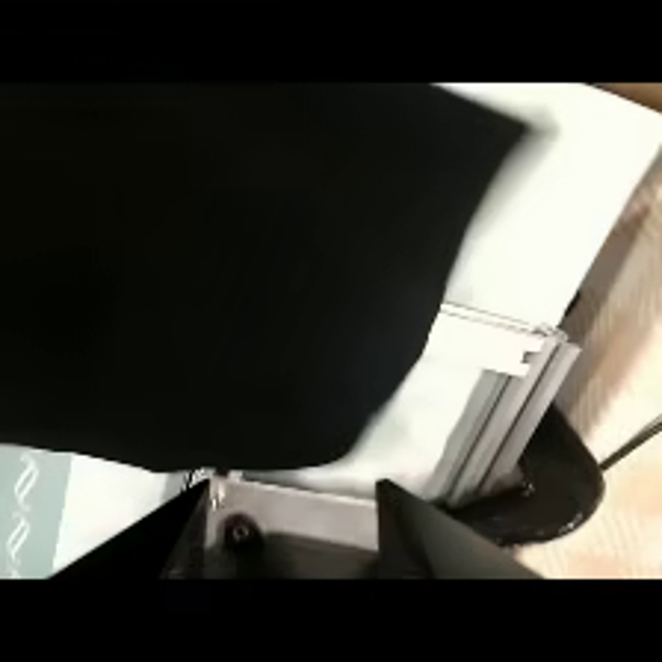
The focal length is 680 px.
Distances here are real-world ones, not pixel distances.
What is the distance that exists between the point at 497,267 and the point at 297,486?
15.9 centimetres

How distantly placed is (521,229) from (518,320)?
4.9 cm

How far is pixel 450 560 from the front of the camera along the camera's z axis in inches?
5.53

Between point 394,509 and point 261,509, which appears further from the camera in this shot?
point 261,509

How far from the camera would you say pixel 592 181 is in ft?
1.064

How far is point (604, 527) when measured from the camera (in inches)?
17.05

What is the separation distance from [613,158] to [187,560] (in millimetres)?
278

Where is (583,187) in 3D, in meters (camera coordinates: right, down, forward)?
(0.142, -0.086, 0.325)

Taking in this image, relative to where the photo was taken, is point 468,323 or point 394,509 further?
point 468,323

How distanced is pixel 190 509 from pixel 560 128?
0.252 meters

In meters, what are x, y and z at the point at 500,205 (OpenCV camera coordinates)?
(0.101, -0.077, 0.321)

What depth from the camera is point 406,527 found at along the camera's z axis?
6.49 inches

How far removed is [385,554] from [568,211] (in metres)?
0.221

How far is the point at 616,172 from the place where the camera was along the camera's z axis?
0.324m

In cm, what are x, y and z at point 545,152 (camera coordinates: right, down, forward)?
(11.9, -10.0, 31.3)

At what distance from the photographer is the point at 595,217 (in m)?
0.332

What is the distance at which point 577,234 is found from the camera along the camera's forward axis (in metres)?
0.335

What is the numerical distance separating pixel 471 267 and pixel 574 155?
0.068 m

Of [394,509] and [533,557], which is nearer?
[394,509]

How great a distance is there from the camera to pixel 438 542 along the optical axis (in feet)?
0.490

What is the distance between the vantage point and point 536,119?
12.09 inches
